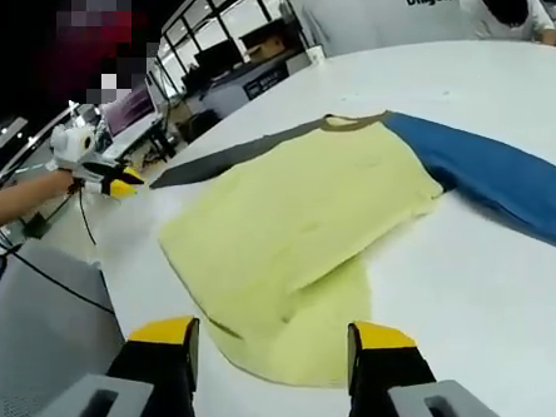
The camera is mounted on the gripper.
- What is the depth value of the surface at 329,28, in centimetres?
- 225 cm or so.
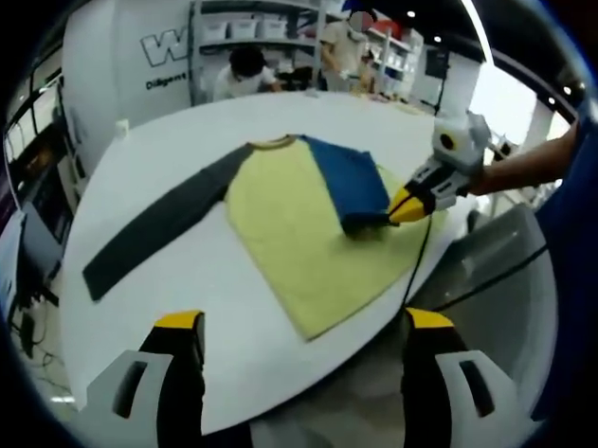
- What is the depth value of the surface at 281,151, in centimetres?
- 46 cm or so.
